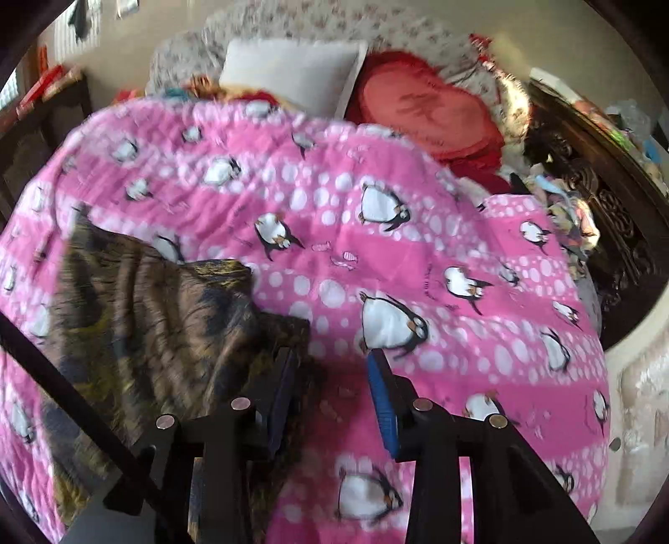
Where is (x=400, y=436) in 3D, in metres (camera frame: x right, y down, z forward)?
(0.021, 0.044, 0.065)

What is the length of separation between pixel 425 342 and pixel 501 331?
86 mm

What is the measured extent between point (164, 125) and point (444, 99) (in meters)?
0.607

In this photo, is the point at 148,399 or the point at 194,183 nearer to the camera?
the point at 148,399

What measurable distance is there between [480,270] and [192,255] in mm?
287

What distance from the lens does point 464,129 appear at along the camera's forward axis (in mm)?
458

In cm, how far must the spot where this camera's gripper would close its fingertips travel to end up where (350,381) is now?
5.9

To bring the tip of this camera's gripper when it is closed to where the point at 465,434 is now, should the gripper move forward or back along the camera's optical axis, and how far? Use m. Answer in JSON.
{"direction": "back", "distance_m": 0.068}

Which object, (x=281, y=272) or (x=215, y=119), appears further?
(x=215, y=119)

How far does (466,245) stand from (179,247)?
0.960 feet

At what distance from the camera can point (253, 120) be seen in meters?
0.288

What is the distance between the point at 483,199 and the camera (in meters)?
0.357

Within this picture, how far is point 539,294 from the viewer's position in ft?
0.852

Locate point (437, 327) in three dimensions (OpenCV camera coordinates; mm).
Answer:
(82, 30, 184)

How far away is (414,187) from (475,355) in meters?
0.183

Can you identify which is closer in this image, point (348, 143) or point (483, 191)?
point (348, 143)

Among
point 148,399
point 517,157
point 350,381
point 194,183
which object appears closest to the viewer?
point 148,399

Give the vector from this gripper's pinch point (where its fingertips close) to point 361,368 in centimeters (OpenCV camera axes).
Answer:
(2.1, 2.0, 4.5)

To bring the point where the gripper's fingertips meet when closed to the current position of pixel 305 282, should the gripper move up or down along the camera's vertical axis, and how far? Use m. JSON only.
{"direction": "up", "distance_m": 0.041}

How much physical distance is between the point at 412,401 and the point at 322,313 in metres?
0.108

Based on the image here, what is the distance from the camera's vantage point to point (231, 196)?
0.236 metres

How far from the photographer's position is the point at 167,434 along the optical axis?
55 mm

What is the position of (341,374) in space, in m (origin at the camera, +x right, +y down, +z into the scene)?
(0.008, 0.062, 0.178)

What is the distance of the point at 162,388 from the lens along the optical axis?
0.388ft

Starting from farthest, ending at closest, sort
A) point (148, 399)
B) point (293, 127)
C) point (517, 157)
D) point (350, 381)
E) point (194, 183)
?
point (517, 157) > point (293, 127) > point (194, 183) > point (350, 381) > point (148, 399)

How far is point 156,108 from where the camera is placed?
28.0 cm

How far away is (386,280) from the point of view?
21.9cm
